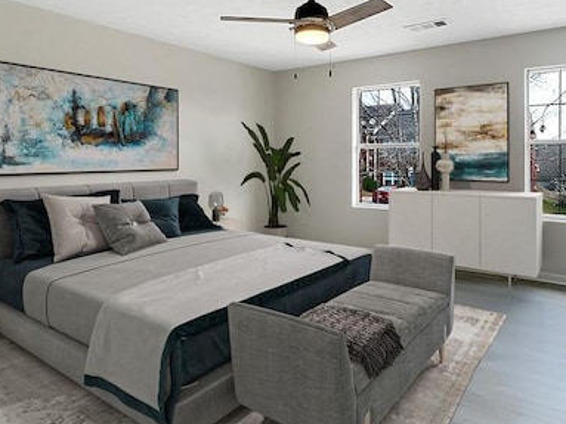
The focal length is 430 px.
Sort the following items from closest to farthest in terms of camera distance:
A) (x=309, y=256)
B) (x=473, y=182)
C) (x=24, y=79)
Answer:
(x=309, y=256) < (x=24, y=79) < (x=473, y=182)

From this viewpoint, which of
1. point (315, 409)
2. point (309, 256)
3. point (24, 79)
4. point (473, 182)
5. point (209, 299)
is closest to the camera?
point (315, 409)

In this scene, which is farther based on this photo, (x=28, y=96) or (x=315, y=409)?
(x=28, y=96)

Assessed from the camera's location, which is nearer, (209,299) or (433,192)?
(209,299)

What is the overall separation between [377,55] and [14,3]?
3740mm

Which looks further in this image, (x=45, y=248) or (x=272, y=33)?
(x=272, y=33)

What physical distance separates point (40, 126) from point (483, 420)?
13.6 feet

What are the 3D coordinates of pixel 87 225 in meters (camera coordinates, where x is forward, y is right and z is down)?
(3.71, -1.54, 0.11)

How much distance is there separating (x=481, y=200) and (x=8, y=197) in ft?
13.9

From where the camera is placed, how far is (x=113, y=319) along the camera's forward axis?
2.32 m

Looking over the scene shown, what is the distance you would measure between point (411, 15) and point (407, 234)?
87.8 inches

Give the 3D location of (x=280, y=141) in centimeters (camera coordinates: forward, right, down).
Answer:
(662, -1, -106)

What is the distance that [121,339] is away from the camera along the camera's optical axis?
7.28 feet

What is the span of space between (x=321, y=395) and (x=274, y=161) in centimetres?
450

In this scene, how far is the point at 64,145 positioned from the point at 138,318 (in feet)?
8.83

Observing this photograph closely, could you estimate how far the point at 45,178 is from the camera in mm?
4209

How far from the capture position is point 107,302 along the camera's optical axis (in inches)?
96.4

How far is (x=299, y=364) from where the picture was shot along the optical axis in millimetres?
1787

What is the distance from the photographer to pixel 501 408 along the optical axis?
217 centimetres

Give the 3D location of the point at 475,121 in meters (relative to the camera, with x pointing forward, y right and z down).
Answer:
(4.71, 2.19, -1.02)

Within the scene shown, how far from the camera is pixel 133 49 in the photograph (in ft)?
15.8

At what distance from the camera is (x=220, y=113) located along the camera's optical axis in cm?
577

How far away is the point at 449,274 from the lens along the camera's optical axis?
8.64 feet
